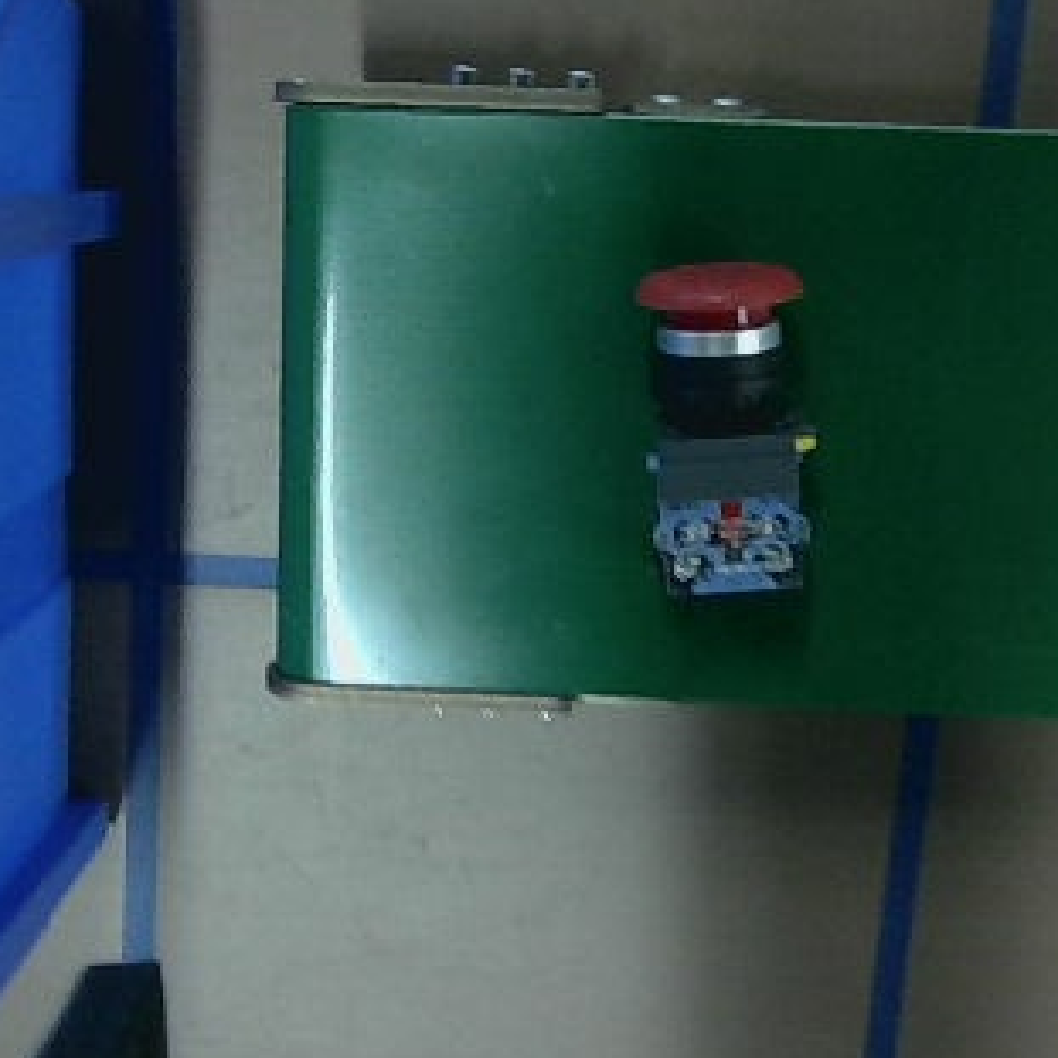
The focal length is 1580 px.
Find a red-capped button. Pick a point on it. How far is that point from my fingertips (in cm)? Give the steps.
Where the fingertips would meet: at (662, 994), depth ≈ 16.0 cm
Red-capped button: at (702, 294), depth ≈ 38.7 cm
Ahead = object depth − fingertip depth = 38.7 − 16.0 = 22.7 cm
Right of the fingertips ≈ 2.8 cm
Down from the fingertips ≈ -9.0 cm
Total distance = √(ahead² + right² + down²) = √(22.7² + 2.8² + (-9.0)²) = 24.6 cm
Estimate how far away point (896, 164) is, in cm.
39.2
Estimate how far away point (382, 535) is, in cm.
41.3
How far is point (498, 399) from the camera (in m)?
0.407
